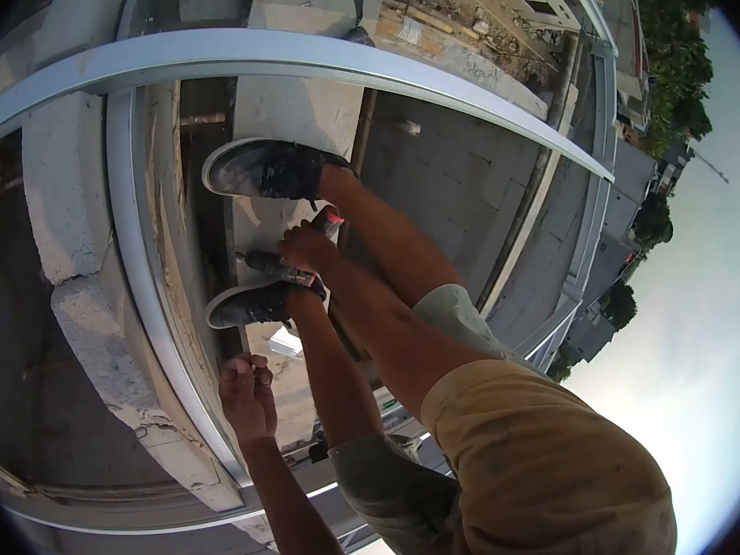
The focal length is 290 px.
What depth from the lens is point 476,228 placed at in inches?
79.29

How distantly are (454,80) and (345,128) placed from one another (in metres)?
0.284

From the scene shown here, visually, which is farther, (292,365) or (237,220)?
(292,365)

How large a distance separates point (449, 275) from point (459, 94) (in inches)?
10.05

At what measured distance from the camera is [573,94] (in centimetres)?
86.5

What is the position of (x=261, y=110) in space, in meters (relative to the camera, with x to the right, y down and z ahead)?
(-0.191, -0.293, 0.411)

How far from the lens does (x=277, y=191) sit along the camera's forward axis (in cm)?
44.7

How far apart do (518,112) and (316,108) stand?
36.8cm

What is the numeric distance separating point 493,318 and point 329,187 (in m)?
1.880

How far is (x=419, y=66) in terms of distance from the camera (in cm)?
26.5

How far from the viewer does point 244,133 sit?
16.49 inches

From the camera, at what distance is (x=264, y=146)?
0.417 metres

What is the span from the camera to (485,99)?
33.1cm

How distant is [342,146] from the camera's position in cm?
54.3

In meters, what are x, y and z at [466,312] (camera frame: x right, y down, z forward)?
(0.122, 0.044, 0.342)

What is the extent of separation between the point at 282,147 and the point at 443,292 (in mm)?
343

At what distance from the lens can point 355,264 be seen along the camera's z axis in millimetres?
418

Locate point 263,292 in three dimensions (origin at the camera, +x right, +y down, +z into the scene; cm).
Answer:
(-23.3, 3.5, 59.3)

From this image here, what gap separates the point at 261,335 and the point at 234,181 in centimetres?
46.5
